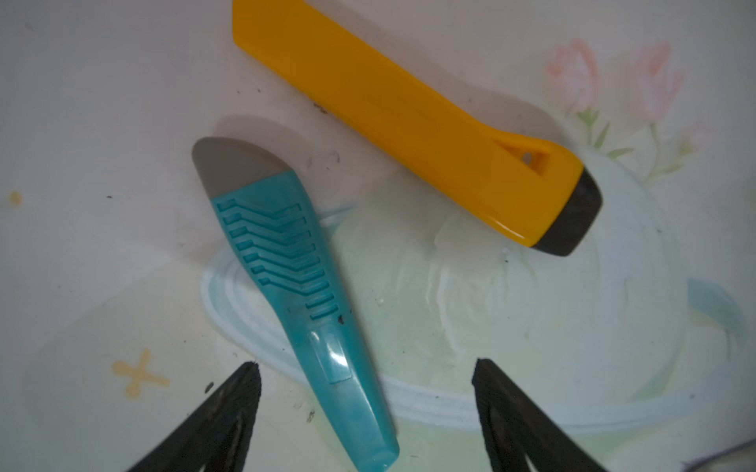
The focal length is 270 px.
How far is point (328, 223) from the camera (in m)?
0.11
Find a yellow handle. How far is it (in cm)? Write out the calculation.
Pixel: (460, 154)
Edge pixels: (233, 21), (563, 207)
Apparent size = sqrt((563 - 233)^2 + (207 - 21)^2) = 379 px
Actual size ≈ 13.4 cm
Distance = focal length * actual size / apparent size = 270 * 13.4 / 379 = 9.5 cm
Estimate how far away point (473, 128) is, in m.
0.10
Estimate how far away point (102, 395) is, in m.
0.12
